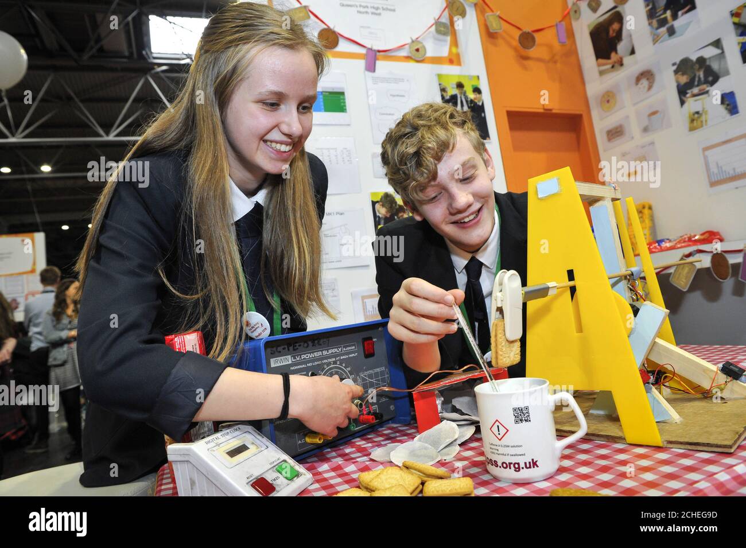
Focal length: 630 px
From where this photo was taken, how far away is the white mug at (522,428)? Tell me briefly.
Looks like 63.3 centimeters.
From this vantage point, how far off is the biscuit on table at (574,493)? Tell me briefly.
56.5 centimeters.
